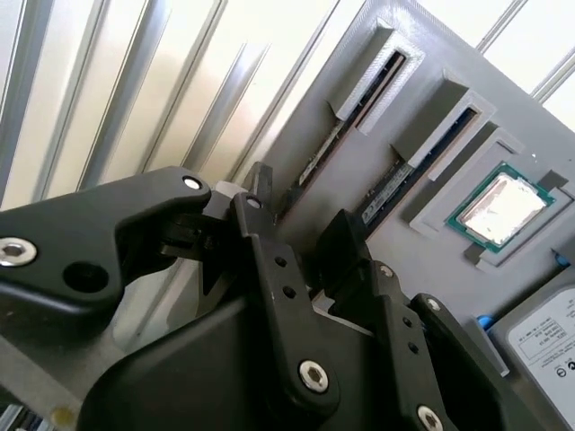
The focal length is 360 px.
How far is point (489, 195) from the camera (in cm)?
16.2
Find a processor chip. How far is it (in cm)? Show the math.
Location: (506, 201)
Opposite edges: (470, 237), (528, 181)
Size in the image = √((528 - 470)² + (237 - 181)²) = 81 px
Physical size ≈ 3.6 cm
Depth = focal length · physical size / size in the image = 360 · 3.6 / 81 = 16.0 cm
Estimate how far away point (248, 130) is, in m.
0.16
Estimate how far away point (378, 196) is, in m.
0.16
